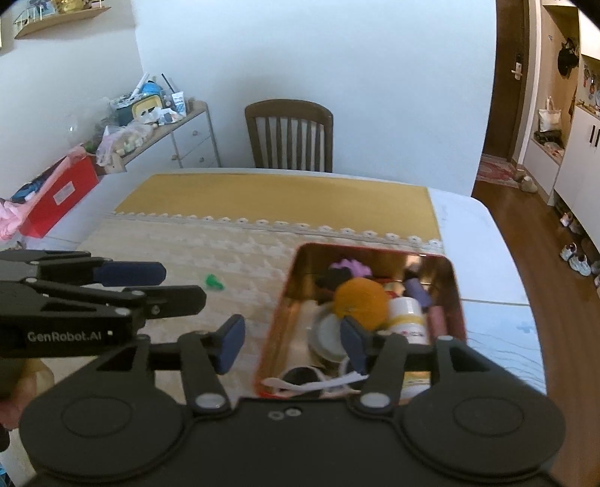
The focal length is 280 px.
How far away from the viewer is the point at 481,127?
90.9 centimetres

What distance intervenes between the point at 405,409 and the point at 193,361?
5.9 cm

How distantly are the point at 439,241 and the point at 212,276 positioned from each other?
340 millimetres

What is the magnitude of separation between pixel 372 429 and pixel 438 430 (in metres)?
0.014

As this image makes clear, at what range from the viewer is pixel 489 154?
2.245 metres

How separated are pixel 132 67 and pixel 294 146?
0.928 m

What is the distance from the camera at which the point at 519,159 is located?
2.007 meters

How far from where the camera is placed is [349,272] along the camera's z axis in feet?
0.940

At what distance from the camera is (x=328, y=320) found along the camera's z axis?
0.924 ft

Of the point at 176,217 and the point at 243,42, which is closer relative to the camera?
the point at 176,217

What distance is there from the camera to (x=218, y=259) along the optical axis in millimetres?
406

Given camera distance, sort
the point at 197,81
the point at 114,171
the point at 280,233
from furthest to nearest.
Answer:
the point at 197,81 > the point at 114,171 > the point at 280,233

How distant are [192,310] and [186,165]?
1.109 meters

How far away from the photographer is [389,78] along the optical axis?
2.958 feet

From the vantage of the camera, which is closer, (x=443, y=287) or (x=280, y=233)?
(x=443, y=287)

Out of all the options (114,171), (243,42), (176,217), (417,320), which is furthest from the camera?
(243,42)

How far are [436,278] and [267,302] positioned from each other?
20.9 cm

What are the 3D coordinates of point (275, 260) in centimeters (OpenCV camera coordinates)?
(-2.6, 0.6, 39.4)

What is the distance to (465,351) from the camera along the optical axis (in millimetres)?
76

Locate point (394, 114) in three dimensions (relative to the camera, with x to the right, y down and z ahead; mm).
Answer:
(420, -590, 1004)

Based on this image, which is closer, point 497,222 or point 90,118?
point 90,118

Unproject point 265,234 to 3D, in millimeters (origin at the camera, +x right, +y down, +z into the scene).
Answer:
(-44, -34, 437)

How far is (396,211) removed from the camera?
0.455 m
